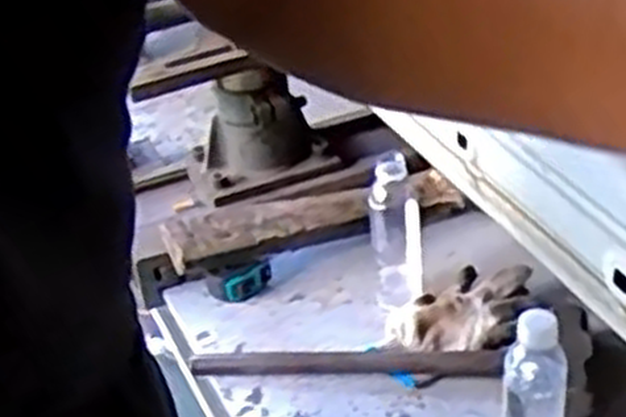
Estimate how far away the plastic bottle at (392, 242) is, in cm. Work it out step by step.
Edge pixels: (387, 152), (402, 306)
True size ≈ 17.5 cm
Size in pixels = √((402 - 387)² + (306 - 152)²) = 155 px
Focal length ≈ 1010 px
Depth = focal length · true size / size in pixels = 1010 · 17.5 / 155 = 114.0 cm
